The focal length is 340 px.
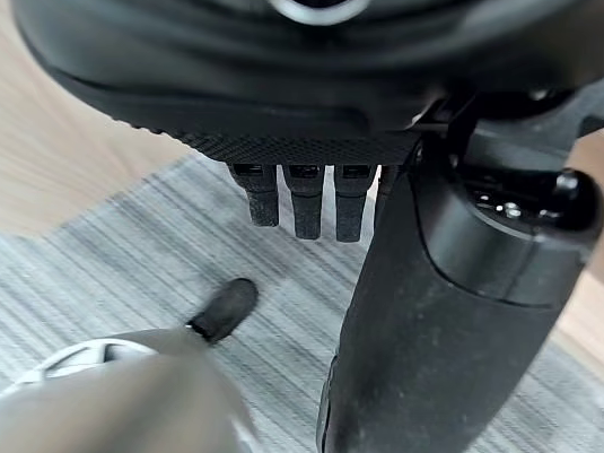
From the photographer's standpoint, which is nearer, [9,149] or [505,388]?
[505,388]

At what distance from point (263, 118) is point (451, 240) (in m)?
0.039

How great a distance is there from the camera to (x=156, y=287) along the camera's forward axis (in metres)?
0.590

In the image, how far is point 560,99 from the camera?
50 millimetres

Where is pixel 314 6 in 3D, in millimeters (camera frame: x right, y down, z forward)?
(2, -29, 45)

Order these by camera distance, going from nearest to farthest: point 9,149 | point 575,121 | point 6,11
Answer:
point 575,121 → point 6,11 → point 9,149

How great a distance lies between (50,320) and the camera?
1.932ft

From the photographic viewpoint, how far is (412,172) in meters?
0.060

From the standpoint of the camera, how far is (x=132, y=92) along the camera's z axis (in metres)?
0.061

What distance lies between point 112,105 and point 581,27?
0.075 m

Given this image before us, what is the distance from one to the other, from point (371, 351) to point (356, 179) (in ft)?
0.242

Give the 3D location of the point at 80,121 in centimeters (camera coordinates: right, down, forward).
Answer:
(-26.2, -12.5, 43.7)

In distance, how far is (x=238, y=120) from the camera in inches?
2.57

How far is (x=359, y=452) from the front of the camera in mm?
80

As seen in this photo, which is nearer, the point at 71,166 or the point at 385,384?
the point at 385,384

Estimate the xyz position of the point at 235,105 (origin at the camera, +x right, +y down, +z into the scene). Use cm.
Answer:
(-1.1, -2.1, 6.1)

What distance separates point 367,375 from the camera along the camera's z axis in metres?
0.072

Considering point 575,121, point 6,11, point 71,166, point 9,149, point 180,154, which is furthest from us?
point 180,154

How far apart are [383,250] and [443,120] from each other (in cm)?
2.7

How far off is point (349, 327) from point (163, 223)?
577 millimetres

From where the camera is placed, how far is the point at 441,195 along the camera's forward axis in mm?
52
